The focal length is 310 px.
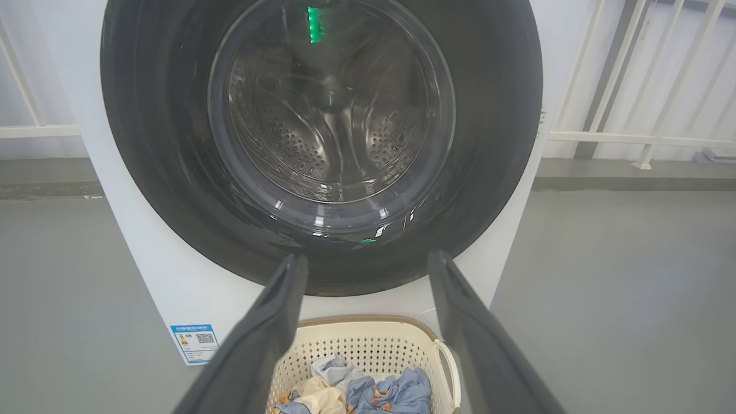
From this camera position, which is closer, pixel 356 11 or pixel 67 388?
pixel 356 11

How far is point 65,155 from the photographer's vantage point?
1103 millimetres

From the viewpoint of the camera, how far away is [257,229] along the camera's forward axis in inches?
16.31

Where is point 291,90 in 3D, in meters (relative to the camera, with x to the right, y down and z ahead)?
(-0.096, -0.144, 0.383)

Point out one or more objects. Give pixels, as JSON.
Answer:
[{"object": "glass", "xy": [334, 106]}]

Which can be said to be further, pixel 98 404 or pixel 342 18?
pixel 98 404

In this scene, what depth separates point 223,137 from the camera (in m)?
0.376

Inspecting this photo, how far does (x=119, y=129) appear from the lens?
32.4 cm

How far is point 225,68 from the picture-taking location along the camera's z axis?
0.338 meters

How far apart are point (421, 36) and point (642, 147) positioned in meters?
1.671

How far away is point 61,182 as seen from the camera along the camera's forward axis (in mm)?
1008

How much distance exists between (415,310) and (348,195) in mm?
257

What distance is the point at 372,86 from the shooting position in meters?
0.387

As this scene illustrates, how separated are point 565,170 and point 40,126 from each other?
1989mm

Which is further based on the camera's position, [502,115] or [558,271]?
[558,271]

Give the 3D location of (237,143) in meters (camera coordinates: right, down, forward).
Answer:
(-0.165, -0.080, 0.390)

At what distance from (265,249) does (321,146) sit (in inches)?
6.34

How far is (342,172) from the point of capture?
0.453 metres
